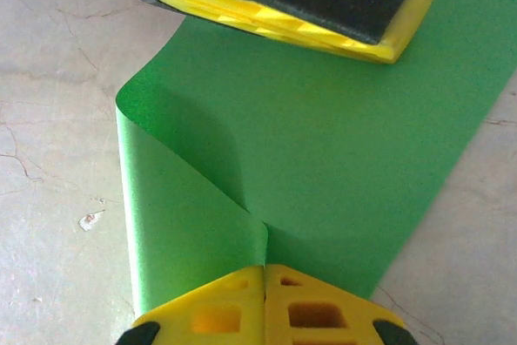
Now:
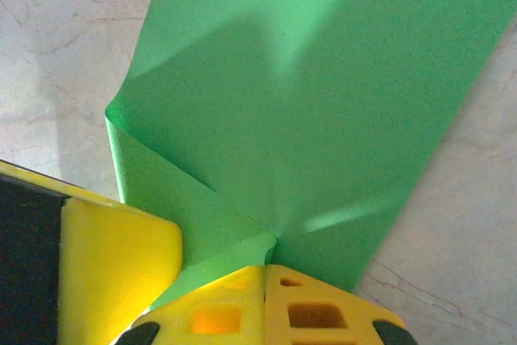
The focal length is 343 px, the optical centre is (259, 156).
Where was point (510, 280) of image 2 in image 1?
[492, 319]
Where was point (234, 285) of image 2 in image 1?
moved
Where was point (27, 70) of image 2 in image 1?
[49, 27]
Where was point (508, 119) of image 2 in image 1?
[512, 181]
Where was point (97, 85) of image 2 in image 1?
[126, 61]
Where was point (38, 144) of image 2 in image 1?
[37, 101]
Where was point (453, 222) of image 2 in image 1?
[451, 259]
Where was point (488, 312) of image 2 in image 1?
out of view
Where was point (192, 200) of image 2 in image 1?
[205, 192]
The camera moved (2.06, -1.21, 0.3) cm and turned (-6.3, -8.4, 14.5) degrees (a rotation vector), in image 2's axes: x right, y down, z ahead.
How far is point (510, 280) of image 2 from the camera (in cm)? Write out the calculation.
Same point in image 1: (492, 319)
Lens distortion: small
Corrected for the turn = (492, 319) rotated by (6.3, 8.4, -14.5) degrees = (596, 218)
Shift in x = 596 - 510 = 86 px
Pixels from centre = 596 - 259 = 337 px
Depth = (focal length * move right - pixels from centre * move ahead) / shift = (343 * 2.06 - 337 * 0.3) / 86 = (706.58 - 101.1) / 86 = 605.48 / 86 = 7.0 cm
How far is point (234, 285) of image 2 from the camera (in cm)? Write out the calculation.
Same point in image 1: it moved, so can't triangulate
Depth by eye ~ 7.9 cm
